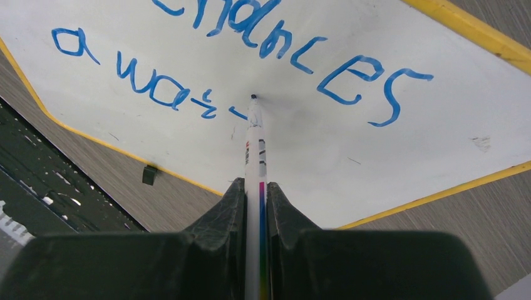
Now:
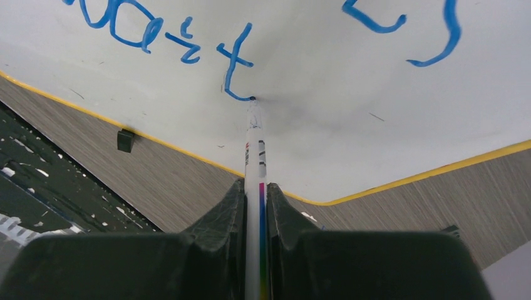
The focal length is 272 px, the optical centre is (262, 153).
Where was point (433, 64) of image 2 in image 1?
[387, 125]
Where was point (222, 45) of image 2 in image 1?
[233, 107]
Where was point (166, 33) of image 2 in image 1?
[191, 98]
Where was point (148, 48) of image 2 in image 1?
[176, 107]
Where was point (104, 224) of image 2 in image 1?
hidden
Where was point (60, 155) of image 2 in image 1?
[92, 187]
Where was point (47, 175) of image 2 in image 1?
[80, 204]
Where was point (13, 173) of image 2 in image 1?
[51, 202]
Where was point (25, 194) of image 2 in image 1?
[59, 221]
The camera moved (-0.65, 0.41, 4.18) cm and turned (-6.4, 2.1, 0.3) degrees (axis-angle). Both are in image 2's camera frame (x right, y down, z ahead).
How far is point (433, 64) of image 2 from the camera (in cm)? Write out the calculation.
Same point in image 1: (387, 125)
Lens distortion: small
With the camera's turn undone = (387, 125) rotated by (6.4, -2.1, -0.3) degrees = (377, 94)
Parallax in x = 377 - 433 = -56 px
Pixels from centre = 377 - 262 = 115 px
Depth = (focal length * move right - pixels from centre * move ahead) / parallax = (272 * (-0.65) - 115 * 4.18) / (-56) = (-176.8 - 480.7) / (-56) = -657.5 / (-56) = 11.7 cm
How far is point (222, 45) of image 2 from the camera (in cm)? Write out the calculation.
Same point in image 1: (233, 107)
Lens distortion: small
With the camera's turn undone = (233, 107) rotated by (6.4, -2.1, -0.3) degrees = (222, 75)
Parallax in y = 75 - 45 = 30 px
Pixels from centre = 75 - 153 = -78 px
Depth = (focal length * move down - pixels from centre * move ahead) / parallax = (272 * 0.41 - (-78) * 4.18) / 30 = (111.52 - (-326.04)) / 30 = 437.56 / 30 = 14.6 cm
